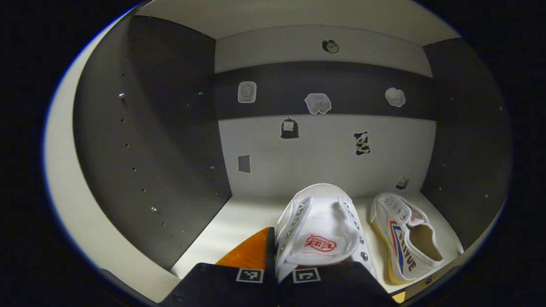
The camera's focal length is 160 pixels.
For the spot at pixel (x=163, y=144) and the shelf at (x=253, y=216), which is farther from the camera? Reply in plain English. Comparing the spot at pixel (x=163, y=144) with the shelf at (x=253, y=216), the object at greater depth is the shelf at (x=253, y=216).
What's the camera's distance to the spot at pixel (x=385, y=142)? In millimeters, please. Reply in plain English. The depth of the spot at pixel (x=385, y=142) is 259 millimeters.
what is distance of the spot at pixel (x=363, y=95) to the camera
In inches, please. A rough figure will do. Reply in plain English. The estimated depth of the spot at pixel (x=363, y=95) from the camera is 9 inches.
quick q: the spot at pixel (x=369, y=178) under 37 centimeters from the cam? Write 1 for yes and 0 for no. 1
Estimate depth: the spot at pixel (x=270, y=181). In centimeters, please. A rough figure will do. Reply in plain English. Measured from the camera, the spot at pixel (x=270, y=181) is 34 centimeters away.
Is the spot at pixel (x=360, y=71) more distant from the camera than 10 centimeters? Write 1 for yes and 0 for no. 1
